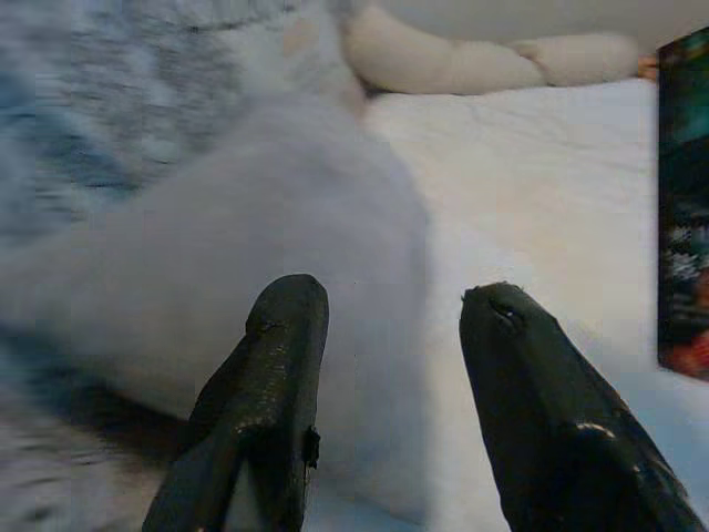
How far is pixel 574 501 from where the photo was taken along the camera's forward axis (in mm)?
62

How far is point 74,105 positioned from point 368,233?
19.9cm

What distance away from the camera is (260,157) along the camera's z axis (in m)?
0.30

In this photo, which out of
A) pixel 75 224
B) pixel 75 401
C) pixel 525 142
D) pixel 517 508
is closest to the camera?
pixel 517 508

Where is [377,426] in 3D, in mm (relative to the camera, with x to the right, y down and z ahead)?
(10, 88, 251)

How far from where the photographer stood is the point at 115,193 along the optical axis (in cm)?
29.6

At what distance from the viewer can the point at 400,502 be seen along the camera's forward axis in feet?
0.87

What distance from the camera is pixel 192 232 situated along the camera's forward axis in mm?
242

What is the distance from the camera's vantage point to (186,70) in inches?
15.85

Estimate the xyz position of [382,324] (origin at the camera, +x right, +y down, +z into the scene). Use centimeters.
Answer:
(1.4, 3.3, 26.3)

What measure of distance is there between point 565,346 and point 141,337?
0.19 metres

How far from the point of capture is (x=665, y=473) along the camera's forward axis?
58 millimetres

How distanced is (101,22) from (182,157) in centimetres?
10.6

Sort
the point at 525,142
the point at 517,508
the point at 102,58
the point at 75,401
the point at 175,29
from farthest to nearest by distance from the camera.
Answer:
the point at 525,142, the point at 175,29, the point at 102,58, the point at 75,401, the point at 517,508

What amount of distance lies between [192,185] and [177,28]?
0.701 ft

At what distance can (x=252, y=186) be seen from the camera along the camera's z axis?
0.27 meters

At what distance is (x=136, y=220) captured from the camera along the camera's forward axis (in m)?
0.25

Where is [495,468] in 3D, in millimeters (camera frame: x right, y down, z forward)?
(24, 35, 79)

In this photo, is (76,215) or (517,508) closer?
(517,508)

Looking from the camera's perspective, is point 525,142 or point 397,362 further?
point 525,142

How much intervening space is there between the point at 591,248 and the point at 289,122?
357 millimetres

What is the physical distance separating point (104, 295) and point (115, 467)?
0.10 meters
